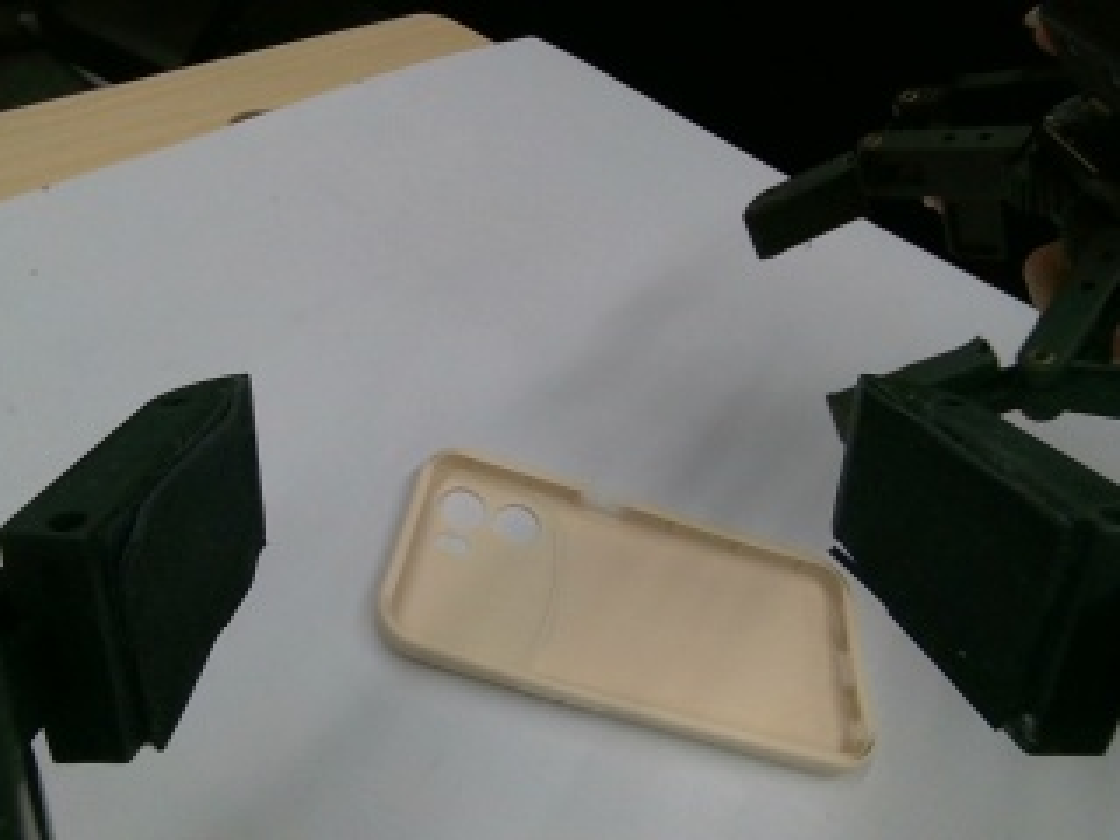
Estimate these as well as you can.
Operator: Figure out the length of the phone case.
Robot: Approximately 6.7 in.
